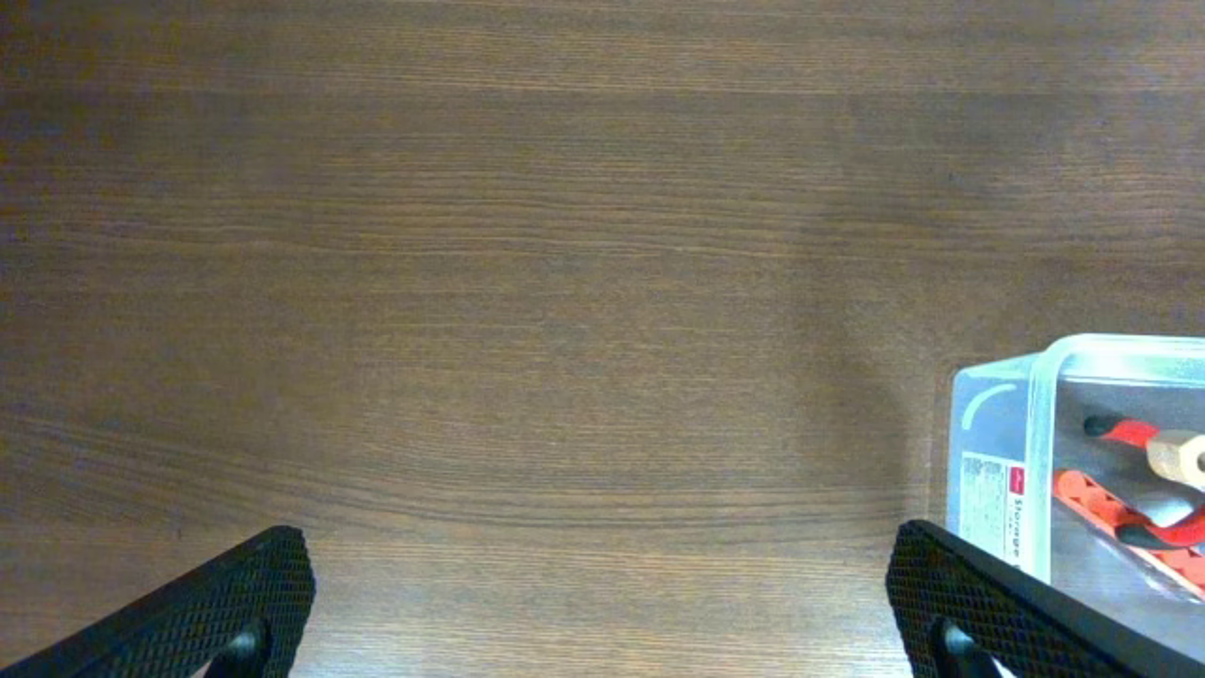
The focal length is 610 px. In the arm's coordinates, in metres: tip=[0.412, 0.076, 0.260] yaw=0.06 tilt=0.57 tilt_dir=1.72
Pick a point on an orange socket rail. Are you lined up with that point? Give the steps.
Orange socket rail: at (1085, 498)
Spot straight below the gripper: (627, 447)
Offset right in the image ≈ 0.249 m
Offset up in the image ≈ -0.022 m
Image right, in the arm's axes = (cos(yaw), sin(yaw)) = (cos(0.06), sin(0.06)) = (0.998, 0.060)
Image up, in the arm's axes = (-sin(yaw), cos(yaw)) = (-0.060, 0.998)
Move = offset right * image right + offset up * image up = 0.249 * (0.998, 0.060) + (-0.022) * (-0.060, 0.998) = (0.250, -0.007) m
Target = tip + move = (0.412, 0.076) + (0.250, -0.007) = (0.662, 0.069) m
Length of the move = sqrt(0.250^2 + (-0.007)^2) = 0.250 m
Lined up (within 0.02 m)? 0.250 >= 0.02, so no
